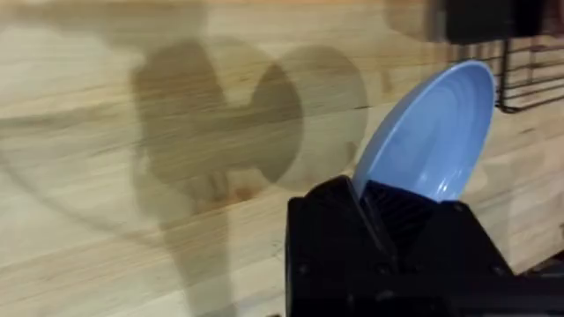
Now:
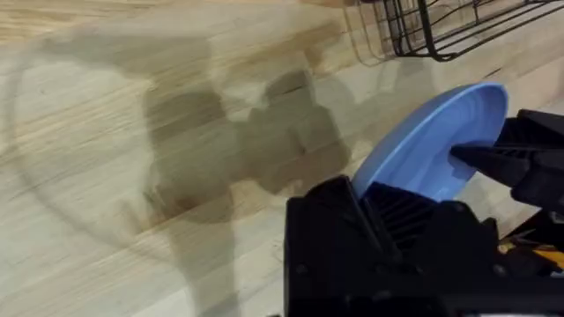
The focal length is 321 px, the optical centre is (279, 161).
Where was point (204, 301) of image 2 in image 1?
[235, 292]
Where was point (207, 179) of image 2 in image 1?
[269, 174]
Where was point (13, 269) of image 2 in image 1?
[75, 224]
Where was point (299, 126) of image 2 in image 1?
[359, 142]
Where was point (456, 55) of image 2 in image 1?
[519, 109]
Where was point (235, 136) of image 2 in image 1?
[304, 139]
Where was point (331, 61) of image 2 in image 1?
[400, 88]
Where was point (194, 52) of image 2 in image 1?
[289, 51]
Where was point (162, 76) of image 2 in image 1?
[257, 67]
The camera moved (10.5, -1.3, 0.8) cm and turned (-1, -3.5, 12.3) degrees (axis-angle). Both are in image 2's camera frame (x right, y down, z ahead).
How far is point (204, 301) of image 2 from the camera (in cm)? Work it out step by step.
Match in image 1: (235, 292)
Lens distortion: small
Corrected for the turn = (235, 292) rotated by (1, 3.5, -12.3) degrees = (283, 289)
Parallax in x = 283 - 204 = 79 px
Pixels from centre = 283 - 279 = 4 px
Depth = (focal length * move right - pixels from centre * move ahead) / parallax = (321 * 10.5 - 4 * 0.8) / 79 = (3370.5 - 3.2) / 79 = 3367.3 / 79 = 42.6 cm
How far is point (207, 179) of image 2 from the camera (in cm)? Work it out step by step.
Match in image 1: (269, 174)
Lens distortion: small
Corrected for the turn = (269, 174) rotated by (1, 3.5, -12.3) degrees = (291, 168)
Parallax in x = 291 - 207 = 84 px
Pixels from centre = 291 - 279 = 12 px
Depth = (focal length * move right - pixels from centre * move ahead) / parallax = (321 * 10.5 - 12 * 0.8) / 84 = (3370.5 - 9.6) / 84 = 3360.9 / 84 = 40.0 cm
